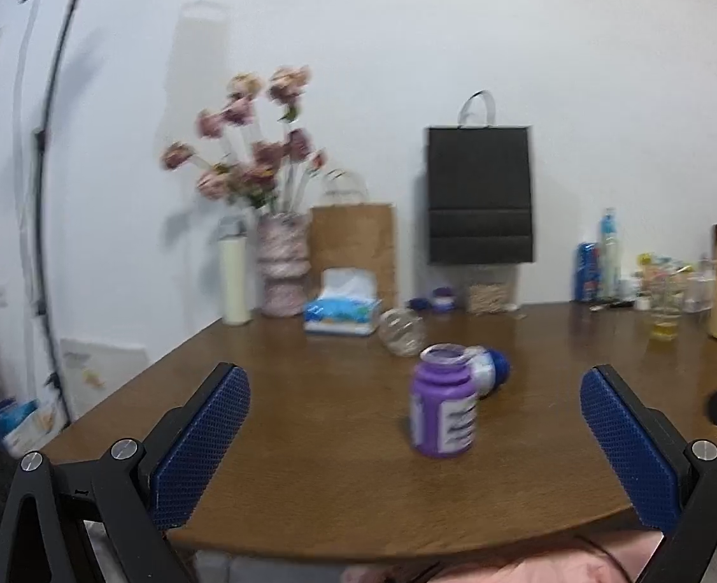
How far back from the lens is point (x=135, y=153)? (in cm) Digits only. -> 97.0
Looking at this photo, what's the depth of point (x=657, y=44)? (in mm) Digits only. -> 818
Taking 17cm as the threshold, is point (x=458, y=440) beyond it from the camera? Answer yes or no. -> yes
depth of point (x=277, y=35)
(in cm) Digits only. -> 89.6
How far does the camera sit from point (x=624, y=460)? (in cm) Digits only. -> 7.3
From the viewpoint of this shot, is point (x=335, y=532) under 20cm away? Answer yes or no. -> no
